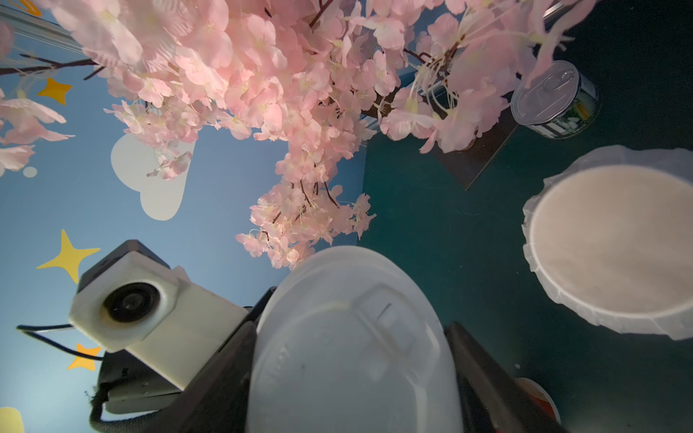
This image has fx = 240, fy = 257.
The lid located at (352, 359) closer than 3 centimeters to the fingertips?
yes
